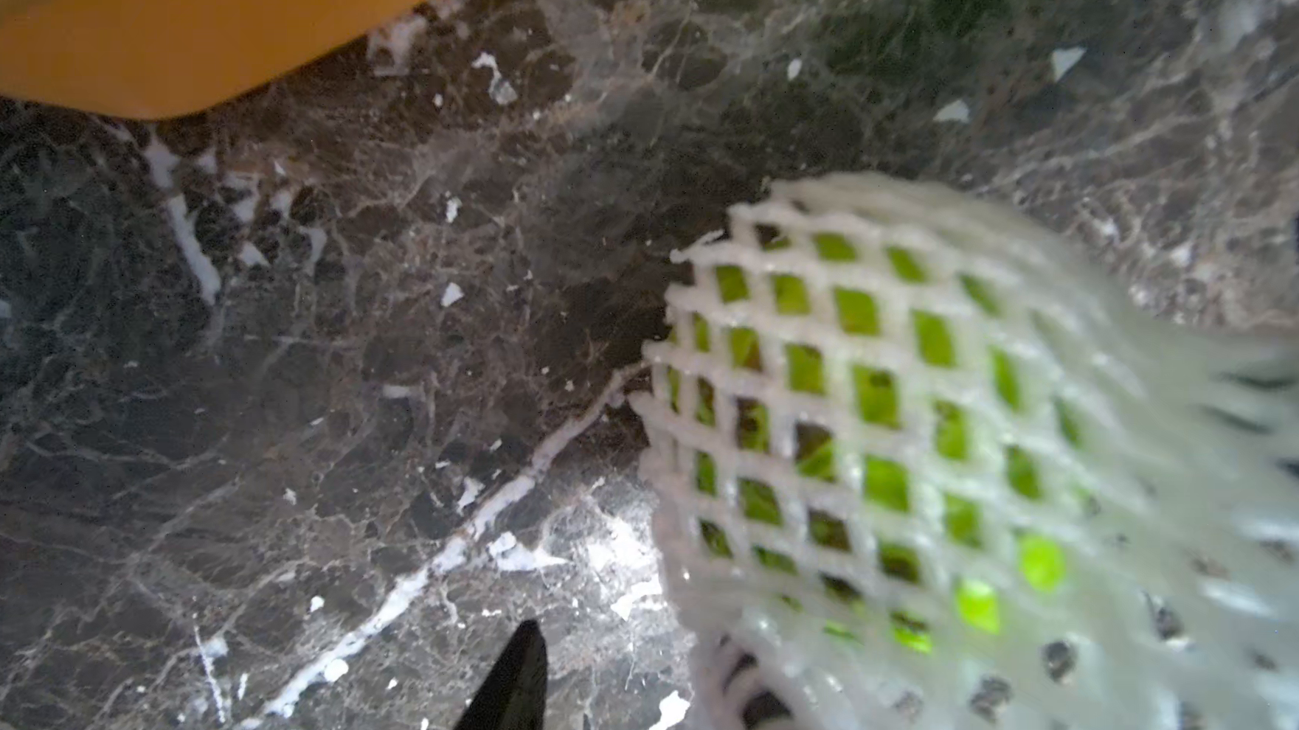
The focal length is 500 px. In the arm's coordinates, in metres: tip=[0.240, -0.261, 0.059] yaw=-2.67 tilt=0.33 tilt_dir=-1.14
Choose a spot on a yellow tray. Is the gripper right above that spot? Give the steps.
Yellow tray: pixel (122, 24)
Going straight down, the gripper lands at: (626, 531)
Offset right in the picture ≈ -0.077 m
Offset up in the picture ≈ 0.101 m
Picture right, in the arm's axes = (cos(yaw), sin(yaw)) = (cos(-2.67), sin(-2.67)) = (-0.891, -0.454)
Picture up, in the arm's axes = (-sin(yaw), cos(yaw)) = (0.454, -0.891)
Move = offset right × picture right + offset up × picture up = -0.077 × (-0.891, -0.454) + 0.101 × (0.454, -0.891) = (0.114, -0.055) m
New position = tip + move = (0.240, -0.261) + (0.114, -0.055) = (0.354, -0.316) m
Length of the move = √(0.114² + (-0.055)²) = 0.127 m
Lined up (within 0.02 m)? 0.127 ≥ 0.02, so no
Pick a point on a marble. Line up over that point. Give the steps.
Marble: pixel (284, 458)
Going straight down, the gripper lands at: (626, 531)
Offset right in the picture ≈ -0.094 m
Offset up in the picture ≈ 0.020 m
Picture right, in the arm's axes = (cos(yaw), sin(yaw)) = (cos(-2.67), sin(-2.67)) = (-0.891, -0.454)
Picture up, in the arm's axes = (-sin(yaw), cos(yaw)) = (0.454, -0.891)
Move = offset right × picture right + offset up × picture up = -0.094 × (-0.891, -0.454) + 0.020 × (0.454, -0.891) = (0.093, 0.025) m
New position = tip + move = (0.240, -0.261) + (0.093, 0.025) = (0.333, -0.236) m
Length of the move = √(0.093² + 0.025²) = 0.096 m
Lined up before moving (within 0.02 m)? 0.096 ≥ 0.02, so no
